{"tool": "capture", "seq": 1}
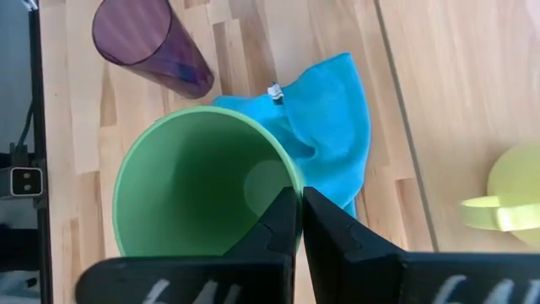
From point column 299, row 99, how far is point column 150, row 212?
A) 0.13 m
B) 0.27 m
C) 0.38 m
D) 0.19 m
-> B
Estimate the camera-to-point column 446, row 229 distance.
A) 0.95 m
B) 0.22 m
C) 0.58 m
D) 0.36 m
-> D
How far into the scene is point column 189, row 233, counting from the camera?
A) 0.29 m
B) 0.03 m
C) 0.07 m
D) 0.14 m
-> D
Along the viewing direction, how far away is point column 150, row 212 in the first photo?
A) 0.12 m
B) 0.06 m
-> A
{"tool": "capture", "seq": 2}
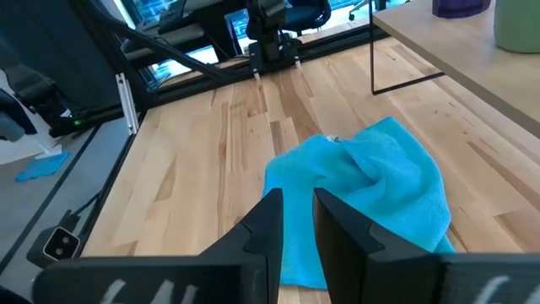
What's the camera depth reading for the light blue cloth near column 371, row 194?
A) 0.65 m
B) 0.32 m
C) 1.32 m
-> B
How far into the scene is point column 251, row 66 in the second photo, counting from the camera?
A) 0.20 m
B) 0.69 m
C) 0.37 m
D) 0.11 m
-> B
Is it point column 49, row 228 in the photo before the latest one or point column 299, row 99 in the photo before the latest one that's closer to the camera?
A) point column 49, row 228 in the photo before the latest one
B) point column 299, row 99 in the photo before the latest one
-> B
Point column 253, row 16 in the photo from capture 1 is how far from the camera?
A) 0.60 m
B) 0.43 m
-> B
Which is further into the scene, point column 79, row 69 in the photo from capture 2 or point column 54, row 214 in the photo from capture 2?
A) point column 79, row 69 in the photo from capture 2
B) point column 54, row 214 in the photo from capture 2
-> A
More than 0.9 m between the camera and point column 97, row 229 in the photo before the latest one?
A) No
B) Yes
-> A
